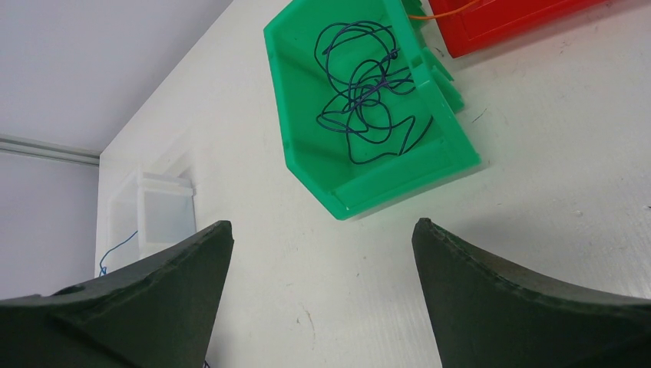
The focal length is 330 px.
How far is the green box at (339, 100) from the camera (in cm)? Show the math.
Physical size ≈ 12.4 cm
Edge pixels: (280, 125), (438, 61)
Apparent size = √((438 - 280)² + (125 - 61)²) = 170 px
Distance from the camera = focal length × physical size / apparent size = 330 × 12.4 / 170 = 24.1 cm
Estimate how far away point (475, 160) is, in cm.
21.5
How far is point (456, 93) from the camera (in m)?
0.225
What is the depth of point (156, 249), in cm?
40.7
